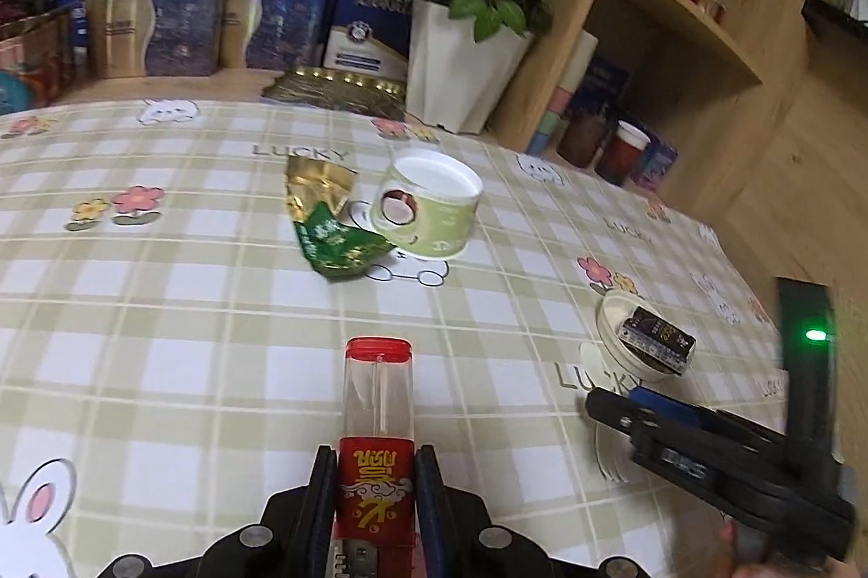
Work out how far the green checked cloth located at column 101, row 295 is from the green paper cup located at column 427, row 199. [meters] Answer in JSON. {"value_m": 0.221}
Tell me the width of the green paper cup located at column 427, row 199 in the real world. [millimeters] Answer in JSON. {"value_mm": 71}
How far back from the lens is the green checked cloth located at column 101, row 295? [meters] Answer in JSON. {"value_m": 0.220}
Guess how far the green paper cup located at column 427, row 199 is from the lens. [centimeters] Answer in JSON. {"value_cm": 27.5}
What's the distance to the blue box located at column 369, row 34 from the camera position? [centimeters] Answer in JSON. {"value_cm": 61.2}
